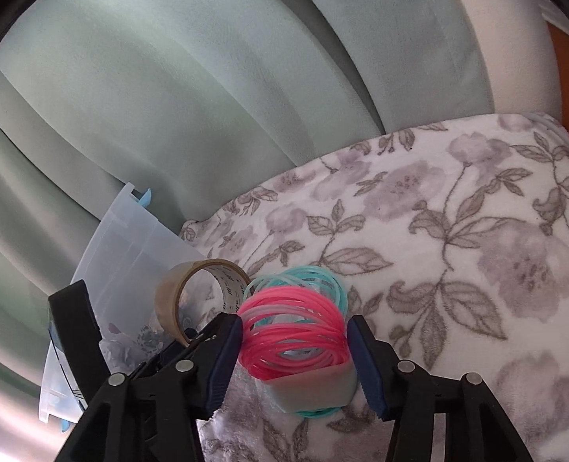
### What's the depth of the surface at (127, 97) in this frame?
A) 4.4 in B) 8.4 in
B)

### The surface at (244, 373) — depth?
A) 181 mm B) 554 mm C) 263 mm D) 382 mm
A)

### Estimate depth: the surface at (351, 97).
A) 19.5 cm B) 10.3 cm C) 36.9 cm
A)

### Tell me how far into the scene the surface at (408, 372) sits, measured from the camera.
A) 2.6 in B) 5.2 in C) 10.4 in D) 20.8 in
A)

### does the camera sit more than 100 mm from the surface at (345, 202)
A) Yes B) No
A)

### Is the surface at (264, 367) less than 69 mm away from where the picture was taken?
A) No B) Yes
A)

